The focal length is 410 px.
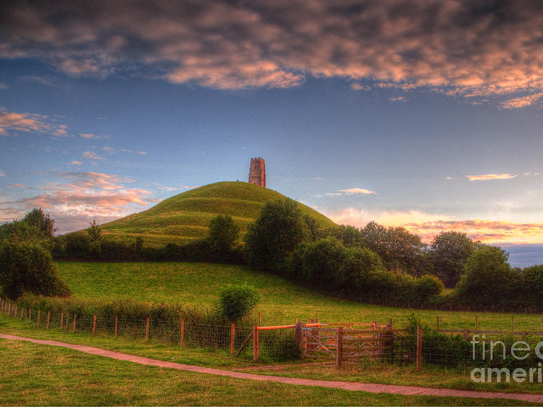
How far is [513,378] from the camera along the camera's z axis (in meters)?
12.6

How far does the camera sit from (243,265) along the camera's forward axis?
77.1m

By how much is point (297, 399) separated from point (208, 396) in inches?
95.6

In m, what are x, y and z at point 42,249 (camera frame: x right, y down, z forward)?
(-28.84, 5.81, 52.96)

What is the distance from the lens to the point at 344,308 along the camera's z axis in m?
51.7

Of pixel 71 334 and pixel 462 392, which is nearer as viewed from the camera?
pixel 462 392

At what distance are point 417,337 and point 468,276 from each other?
127 ft

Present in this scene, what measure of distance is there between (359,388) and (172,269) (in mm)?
64427

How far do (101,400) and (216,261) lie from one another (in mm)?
67575

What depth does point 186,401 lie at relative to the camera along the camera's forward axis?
1080 centimetres

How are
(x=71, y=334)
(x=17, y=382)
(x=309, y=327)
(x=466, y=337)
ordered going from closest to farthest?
(x=17, y=382) → (x=466, y=337) → (x=309, y=327) → (x=71, y=334)

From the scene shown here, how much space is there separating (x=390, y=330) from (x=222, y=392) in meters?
8.39

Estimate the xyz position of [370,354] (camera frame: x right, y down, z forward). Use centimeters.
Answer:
(409, 622, 1696)

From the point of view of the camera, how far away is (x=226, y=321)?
23.7 m

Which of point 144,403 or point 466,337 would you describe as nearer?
point 144,403

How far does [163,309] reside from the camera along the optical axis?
26.1 meters

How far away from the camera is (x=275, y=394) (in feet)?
37.5

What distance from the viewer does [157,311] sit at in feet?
86.2

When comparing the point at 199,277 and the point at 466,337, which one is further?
the point at 199,277

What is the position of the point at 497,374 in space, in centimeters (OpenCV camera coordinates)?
(739, 560, 1335)

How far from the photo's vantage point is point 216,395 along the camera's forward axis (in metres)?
11.4

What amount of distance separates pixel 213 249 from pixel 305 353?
200 ft

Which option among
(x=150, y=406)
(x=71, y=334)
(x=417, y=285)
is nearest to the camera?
(x=150, y=406)
